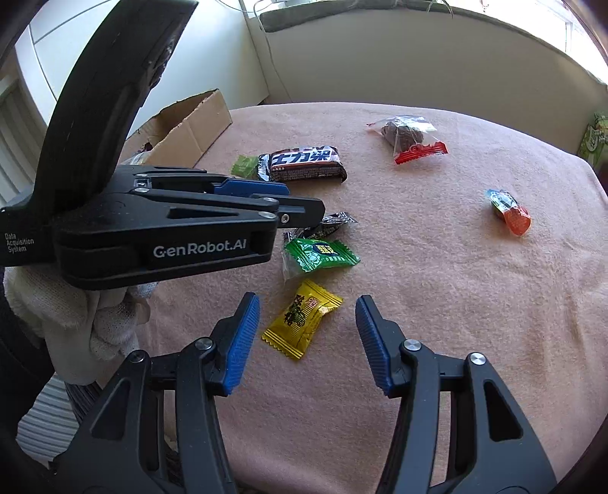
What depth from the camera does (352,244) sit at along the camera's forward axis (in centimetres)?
16.0

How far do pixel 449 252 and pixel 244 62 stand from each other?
78.1 centimetres

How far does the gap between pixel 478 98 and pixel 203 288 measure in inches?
31.13

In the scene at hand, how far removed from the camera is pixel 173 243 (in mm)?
61

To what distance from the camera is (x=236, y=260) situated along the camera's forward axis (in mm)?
80

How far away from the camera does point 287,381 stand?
0.114m

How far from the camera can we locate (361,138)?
23.2cm

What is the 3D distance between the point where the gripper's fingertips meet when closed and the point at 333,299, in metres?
0.017

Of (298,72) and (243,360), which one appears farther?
(298,72)

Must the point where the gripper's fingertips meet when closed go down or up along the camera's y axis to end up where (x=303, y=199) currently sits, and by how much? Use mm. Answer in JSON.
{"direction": "up", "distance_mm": 60}

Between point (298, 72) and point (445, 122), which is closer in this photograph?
point (445, 122)

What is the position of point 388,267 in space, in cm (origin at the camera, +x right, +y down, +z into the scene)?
(5.4, 1.8, 14.3)

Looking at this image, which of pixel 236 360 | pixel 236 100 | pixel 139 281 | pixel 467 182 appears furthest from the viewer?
pixel 236 100

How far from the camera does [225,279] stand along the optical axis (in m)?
0.161

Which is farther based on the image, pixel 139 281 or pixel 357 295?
pixel 357 295

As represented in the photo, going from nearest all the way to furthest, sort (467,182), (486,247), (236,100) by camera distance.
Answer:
(486,247) < (467,182) < (236,100)

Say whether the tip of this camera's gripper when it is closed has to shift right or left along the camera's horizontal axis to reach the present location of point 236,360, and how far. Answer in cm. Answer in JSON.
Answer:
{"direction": "left", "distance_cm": 2.6}

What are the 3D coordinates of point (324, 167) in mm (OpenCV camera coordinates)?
(16, -61, 191)

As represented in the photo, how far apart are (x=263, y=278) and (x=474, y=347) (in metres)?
0.143

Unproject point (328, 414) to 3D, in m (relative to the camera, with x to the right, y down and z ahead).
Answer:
(0.013, 0.092, 0.098)

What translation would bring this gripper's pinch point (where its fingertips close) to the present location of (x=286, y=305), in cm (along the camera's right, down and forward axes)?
(-1.2, 0.5, 1.4)

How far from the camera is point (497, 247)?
0.416 feet

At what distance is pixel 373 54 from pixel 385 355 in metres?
0.723

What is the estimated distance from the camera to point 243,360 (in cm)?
8.4

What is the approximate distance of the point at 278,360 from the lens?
0.122 meters

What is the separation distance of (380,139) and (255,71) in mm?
670

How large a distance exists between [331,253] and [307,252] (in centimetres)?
1.7
